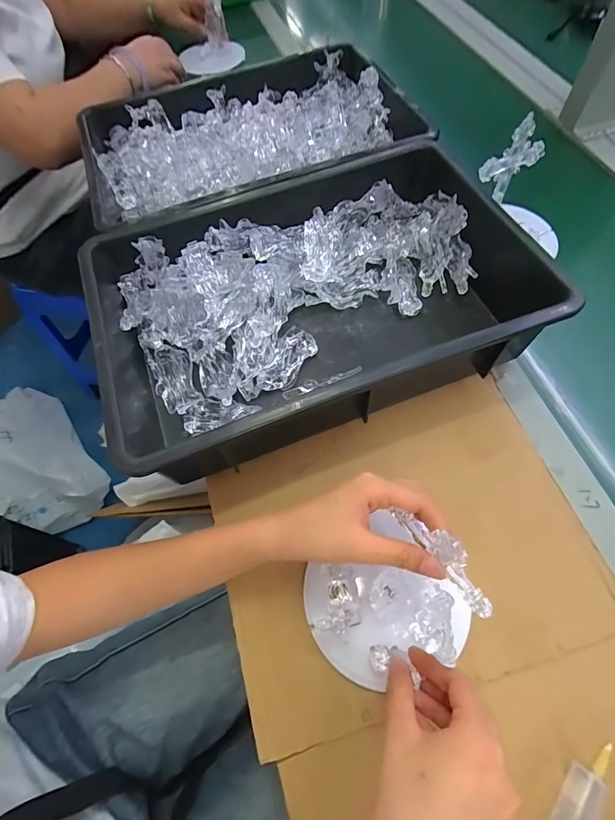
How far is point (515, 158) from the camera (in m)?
0.43
